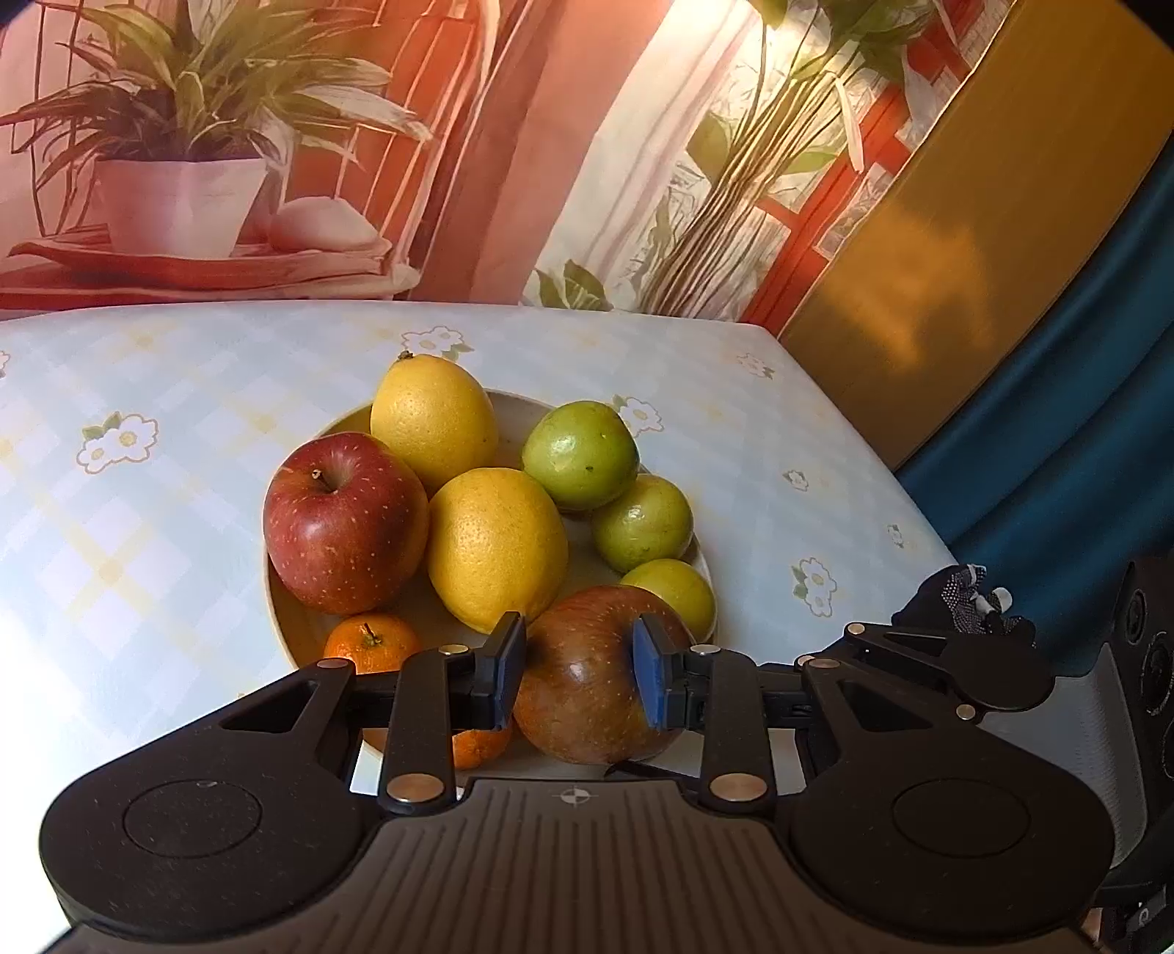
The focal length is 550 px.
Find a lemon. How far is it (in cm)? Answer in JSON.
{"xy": [495, 558], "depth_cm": 18.6}
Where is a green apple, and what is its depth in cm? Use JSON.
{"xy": [580, 452], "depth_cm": 21.5}
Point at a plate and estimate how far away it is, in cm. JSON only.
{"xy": [303, 630], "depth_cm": 16.9}
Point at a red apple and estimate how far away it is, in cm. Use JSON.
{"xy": [344, 505], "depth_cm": 16.2}
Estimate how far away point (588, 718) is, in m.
0.14
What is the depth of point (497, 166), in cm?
38.4
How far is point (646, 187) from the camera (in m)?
0.45
